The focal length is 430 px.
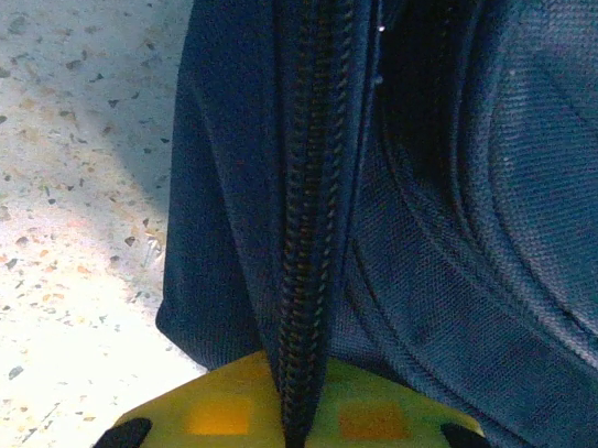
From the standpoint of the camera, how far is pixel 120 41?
4.26 inches

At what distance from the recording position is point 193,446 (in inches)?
2.33

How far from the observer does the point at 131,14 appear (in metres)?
0.11

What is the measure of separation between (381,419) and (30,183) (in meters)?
0.10

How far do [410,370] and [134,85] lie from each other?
0.339 ft

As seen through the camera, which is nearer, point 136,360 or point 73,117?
point 73,117

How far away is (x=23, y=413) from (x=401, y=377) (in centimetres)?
11.0

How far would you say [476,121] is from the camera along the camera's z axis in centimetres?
9.0

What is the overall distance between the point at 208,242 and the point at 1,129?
0.202 ft

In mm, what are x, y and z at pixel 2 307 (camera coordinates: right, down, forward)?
(-81, 23, 114)

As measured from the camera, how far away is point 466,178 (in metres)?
0.09

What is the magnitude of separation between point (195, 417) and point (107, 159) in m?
0.08

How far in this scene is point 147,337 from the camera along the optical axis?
13.3cm

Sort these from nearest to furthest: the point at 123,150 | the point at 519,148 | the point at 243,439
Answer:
1. the point at 243,439
2. the point at 519,148
3. the point at 123,150

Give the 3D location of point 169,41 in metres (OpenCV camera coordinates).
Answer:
(-0.035, -0.049, 0.113)

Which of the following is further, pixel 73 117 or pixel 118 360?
pixel 118 360

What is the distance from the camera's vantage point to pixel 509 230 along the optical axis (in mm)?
98

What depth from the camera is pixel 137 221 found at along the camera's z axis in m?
0.12

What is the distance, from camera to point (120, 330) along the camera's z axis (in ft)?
0.42

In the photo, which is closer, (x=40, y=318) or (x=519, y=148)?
(x=519, y=148)

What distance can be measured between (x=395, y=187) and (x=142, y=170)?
6.9 cm

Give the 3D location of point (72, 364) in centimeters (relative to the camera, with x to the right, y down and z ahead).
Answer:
(-6.8, 4.2, 12.6)

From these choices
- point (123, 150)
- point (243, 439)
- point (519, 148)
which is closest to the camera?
point (243, 439)
